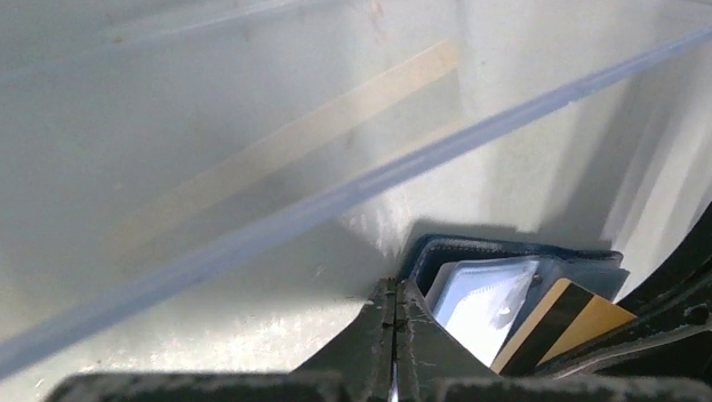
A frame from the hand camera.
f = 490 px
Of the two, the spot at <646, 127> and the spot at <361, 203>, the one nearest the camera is the spot at <361, 203>.
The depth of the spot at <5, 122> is 79 mm.
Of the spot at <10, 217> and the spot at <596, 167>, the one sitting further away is the spot at <596, 167>.
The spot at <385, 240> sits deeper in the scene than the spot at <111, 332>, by 37 mm.
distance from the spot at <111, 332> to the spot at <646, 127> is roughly 215 mm
